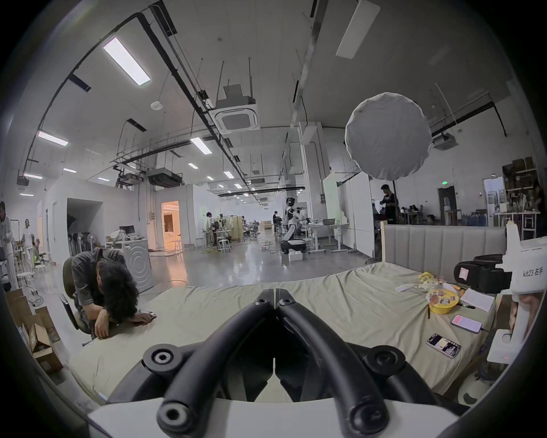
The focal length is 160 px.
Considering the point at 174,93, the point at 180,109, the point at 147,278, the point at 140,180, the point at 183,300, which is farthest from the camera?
the point at 140,180

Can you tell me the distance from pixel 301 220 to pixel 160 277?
392.6 centimetres

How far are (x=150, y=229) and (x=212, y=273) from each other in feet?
16.72

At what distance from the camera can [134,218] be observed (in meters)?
5.62

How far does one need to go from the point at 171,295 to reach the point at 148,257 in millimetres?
1763

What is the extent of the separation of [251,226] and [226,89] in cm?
571.5

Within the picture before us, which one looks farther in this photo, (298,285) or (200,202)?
(200,202)

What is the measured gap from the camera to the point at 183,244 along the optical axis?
6444mm

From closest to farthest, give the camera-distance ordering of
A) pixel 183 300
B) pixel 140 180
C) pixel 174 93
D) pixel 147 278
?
pixel 183 300, pixel 147 278, pixel 174 93, pixel 140 180

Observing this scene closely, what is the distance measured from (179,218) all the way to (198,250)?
1889 millimetres

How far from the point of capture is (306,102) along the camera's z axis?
469.9cm

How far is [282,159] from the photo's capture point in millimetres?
8001

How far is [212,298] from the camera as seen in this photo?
3.218ft

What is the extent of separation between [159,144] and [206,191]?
332.1 cm

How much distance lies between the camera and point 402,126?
91.4cm

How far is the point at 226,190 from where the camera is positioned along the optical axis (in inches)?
308.24

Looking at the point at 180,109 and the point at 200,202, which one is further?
the point at 200,202

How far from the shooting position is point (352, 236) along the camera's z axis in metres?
3.79

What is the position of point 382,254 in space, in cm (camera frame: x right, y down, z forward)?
(103.2, 33.0, 129.6)

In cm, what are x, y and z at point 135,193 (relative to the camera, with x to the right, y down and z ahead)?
(-647.4, -122.5, 571.4)

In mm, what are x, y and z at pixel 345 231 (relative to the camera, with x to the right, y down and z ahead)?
(1973, 340, 4214)

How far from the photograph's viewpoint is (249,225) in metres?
7.55

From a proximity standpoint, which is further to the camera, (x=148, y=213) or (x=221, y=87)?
(x=148, y=213)
